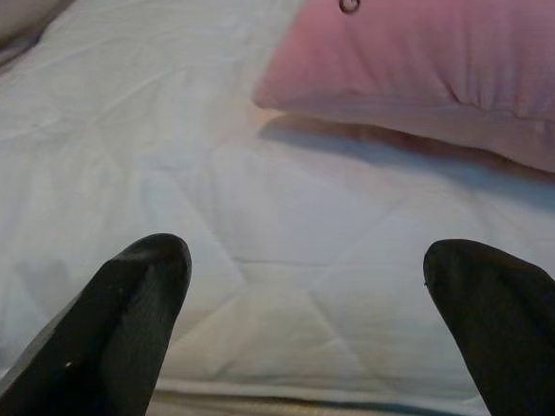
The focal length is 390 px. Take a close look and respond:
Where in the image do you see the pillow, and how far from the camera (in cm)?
(430,62), 18.9 cm

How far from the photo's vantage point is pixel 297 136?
26.8cm

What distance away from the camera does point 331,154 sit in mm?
255

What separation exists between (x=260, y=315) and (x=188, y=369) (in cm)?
6.3

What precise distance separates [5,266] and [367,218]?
233mm

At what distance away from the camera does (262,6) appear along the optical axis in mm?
390

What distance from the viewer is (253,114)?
0.28 m

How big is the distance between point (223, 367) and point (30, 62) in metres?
0.36

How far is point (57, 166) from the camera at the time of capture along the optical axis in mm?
284

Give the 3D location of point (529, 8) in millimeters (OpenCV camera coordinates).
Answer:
(104, -82, 158)

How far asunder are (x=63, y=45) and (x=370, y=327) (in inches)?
15.91

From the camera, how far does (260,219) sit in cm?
23.8

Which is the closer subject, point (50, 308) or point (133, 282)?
point (133, 282)

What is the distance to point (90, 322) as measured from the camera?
6.2 cm

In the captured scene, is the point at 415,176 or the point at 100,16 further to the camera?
the point at 100,16

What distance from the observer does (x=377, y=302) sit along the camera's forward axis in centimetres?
21.3

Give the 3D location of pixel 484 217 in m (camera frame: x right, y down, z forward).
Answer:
(0.116, 0.005, 0.215)

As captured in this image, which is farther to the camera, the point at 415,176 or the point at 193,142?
the point at 193,142
